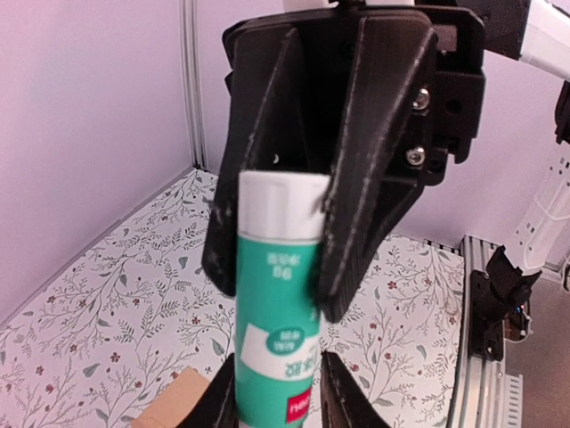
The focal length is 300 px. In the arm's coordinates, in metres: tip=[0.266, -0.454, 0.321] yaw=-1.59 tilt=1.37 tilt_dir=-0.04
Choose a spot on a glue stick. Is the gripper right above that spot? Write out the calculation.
Glue stick: pixel (280, 213)
Spot straight below the gripper: (283, 363)
Gap right in the picture ≈ -0.005 m
Gap up in the picture ≈ 0.000 m
Picture right, in the arm's axes = (cos(yaw), sin(yaw)) = (cos(-1.59), sin(-1.59)) = (-0.019, -1.000)
Picture up, in the arm's axes = (-sin(yaw), cos(yaw)) = (1.000, -0.019)
Move = gap right · picture right + gap up · picture up = -0.005 · (-0.019, -1.000) + 0.000 · (1.000, -0.019) = (0.000, 0.005) m
New position = tip + move = (0.266, -0.454) + (0.000, 0.005) = (0.266, -0.449) m
Distance to move = √(0.000² + 0.005²) = 0.005 m
Lined up (within 0.02 m)? 0.005 < 0.02, so yes
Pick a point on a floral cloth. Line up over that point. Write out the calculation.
Floral cloth: pixel (134, 314)
Spot straight below the gripper: (283, 363)
Gap right in the picture ≈ -0.224 m
Gap up in the picture ≈ 0.203 m
Picture right, in the arm's axes = (cos(yaw), sin(yaw)) = (cos(-1.59), sin(-1.59)) = (-0.019, -1.000)
Picture up, in the arm's axes = (-sin(yaw), cos(yaw)) = (1.000, -0.019)
Move = gap right · picture right + gap up · picture up = -0.224 · (-0.019, -1.000) + 0.203 · (1.000, -0.019) = (0.207, 0.220) m
New position = tip + move = (0.266, -0.454) + (0.207, 0.220) = (0.473, -0.234) m
Distance to move = √(0.207² + 0.220²) = 0.302 m
Lined up before moving (within 0.02 m)? 0.302 ≥ 0.02, so no
